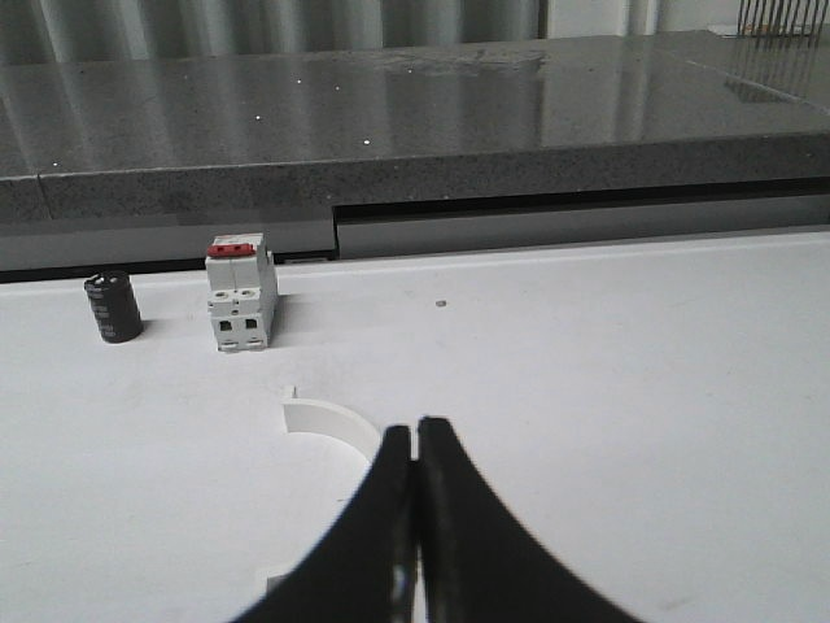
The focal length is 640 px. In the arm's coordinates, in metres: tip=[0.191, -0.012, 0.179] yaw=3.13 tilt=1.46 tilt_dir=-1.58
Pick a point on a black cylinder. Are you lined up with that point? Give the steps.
Black cylinder: at (108, 288)
Going straight down, the gripper lands: below the picture
Error right in the picture ≈ -0.226 m
Error up in the picture ≈ 0.322 m
Picture right, in the arm's axes = (cos(yaw), sin(yaw)) = (cos(3.13), sin(3.13)) = (-1.000, 0.012)
Picture up, in the arm's axes = (-sin(yaw), cos(yaw)) = (-0.012, -1.000)
Move = error right * picture right + error up * picture up = -0.226 * (-1.000, 0.012) + 0.322 * (-0.012, -1.000) = (0.222, -0.325) m
Goal = tip + move = (0.191, -0.012) + (0.222, -0.325) = (0.413, -0.337) m
Distance to move = sqrt(0.222^2 + (-0.325)^2) = 0.394 m
Lined up (within 0.02 m)? 0.394 >= 0.02, so no
